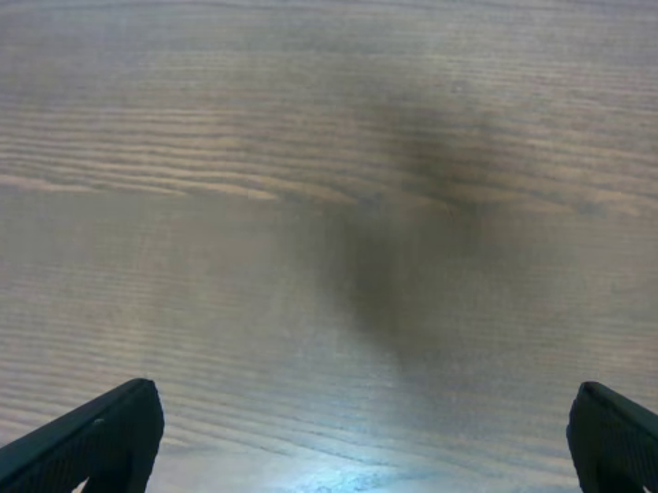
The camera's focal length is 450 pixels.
From the viewpoint of this photo, the spot at pixel column 550, row 126 is 34 centimetres away.
The spot at pixel column 181, row 263 is at a depth of 35 centimetres.
Straight-line distance, the spot at pixel column 381, row 226 to the spot at pixel column 181, row 263: 15 centimetres.
In the real scene, the spot at pixel column 474, row 264 and the spot at pixel column 575, row 288 are separated by 7 centimetres, point to point.
The spot at pixel column 538, row 69 and the spot at pixel column 550, row 126 sit about 6 centimetres from each other.
Measured from the camera, the spot at pixel column 476, row 141 is 34 centimetres away.
The spot at pixel column 538, row 69 sits 35 centimetres from the camera.
